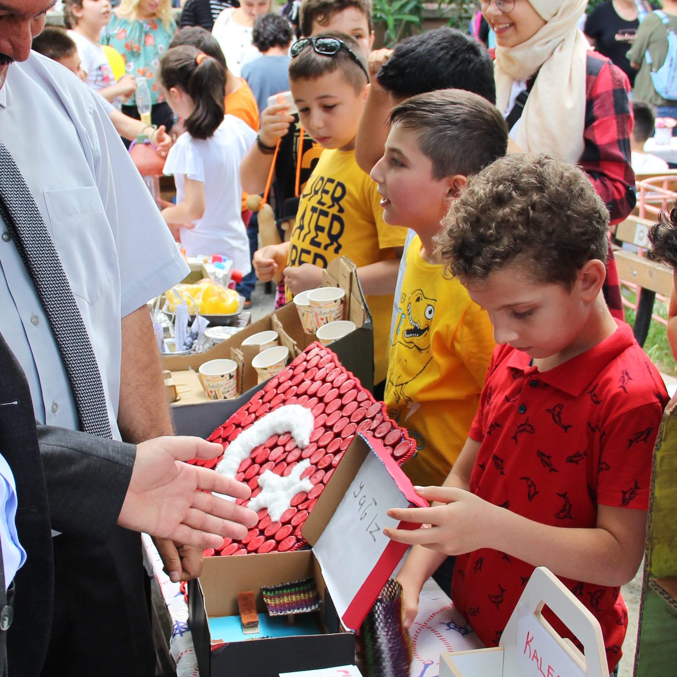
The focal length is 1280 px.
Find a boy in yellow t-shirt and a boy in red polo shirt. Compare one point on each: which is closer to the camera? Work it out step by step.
Boy in yellow t-shirt: at (424, 285), depth ≈ 195.4 cm
Boy in red polo shirt: at (541, 411), depth ≈ 159.9 cm
Depths: 159.9 < 195.4
Closer: boy in red polo shirt
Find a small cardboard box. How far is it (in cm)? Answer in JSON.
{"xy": [327, 561], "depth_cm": 159.5}
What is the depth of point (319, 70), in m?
2.572
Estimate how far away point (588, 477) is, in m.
1.556
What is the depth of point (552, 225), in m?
1.546
